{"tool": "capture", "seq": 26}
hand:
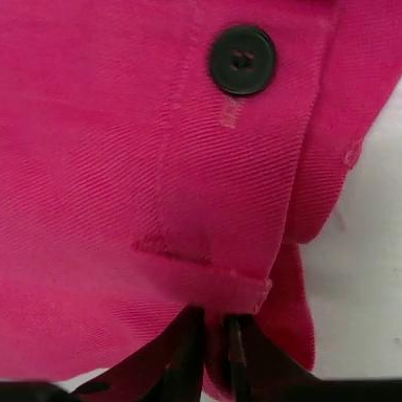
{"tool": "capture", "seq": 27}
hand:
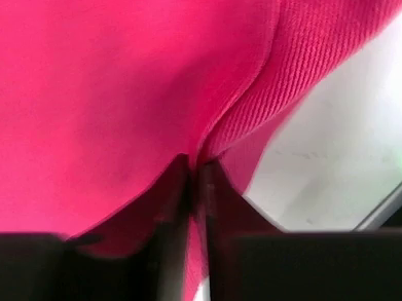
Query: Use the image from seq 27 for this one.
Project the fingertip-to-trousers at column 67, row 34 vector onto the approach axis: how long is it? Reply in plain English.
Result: It's 37 millimeters.
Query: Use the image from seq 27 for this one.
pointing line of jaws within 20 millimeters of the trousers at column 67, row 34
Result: Nope.
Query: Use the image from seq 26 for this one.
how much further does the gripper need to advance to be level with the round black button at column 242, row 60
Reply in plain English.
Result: Something like 38 millimeters.
